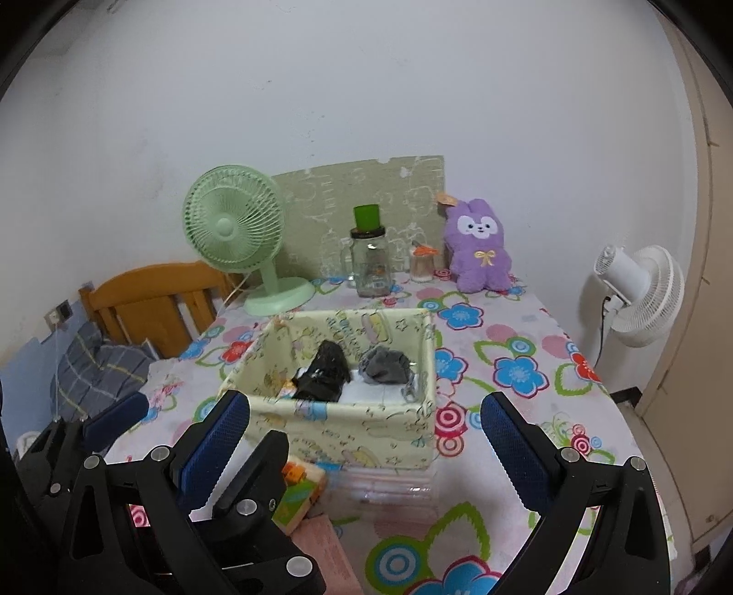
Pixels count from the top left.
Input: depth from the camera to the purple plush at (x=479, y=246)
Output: Approximately 0.532 meters.
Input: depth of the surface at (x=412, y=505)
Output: Approximately 0.210 meters.
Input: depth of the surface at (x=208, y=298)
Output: Approximately 0.773 meters.
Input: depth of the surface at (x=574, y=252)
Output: Approximately 0.622 meters.
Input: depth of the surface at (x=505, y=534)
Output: Approximately 0.162 meters.
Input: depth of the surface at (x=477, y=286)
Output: Approximately 0.540 meters.
